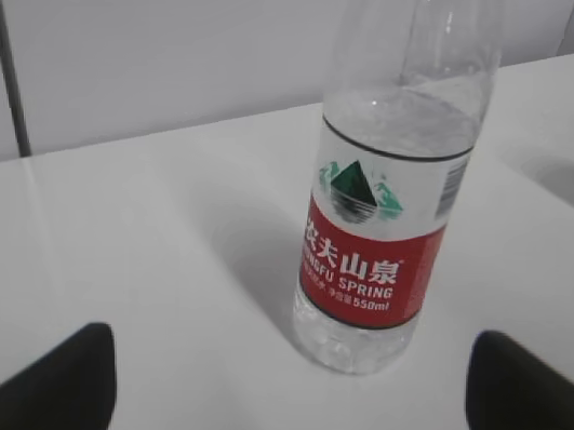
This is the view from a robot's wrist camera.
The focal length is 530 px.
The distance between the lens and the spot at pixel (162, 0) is 41.3 cm.
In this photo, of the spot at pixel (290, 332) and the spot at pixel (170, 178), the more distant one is the spot at pixel (170, 178).
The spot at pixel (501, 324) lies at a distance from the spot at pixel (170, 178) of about 24.5 cm.
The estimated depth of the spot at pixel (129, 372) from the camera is 24.8 cm.
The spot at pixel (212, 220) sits 35.6 cm from the camera.
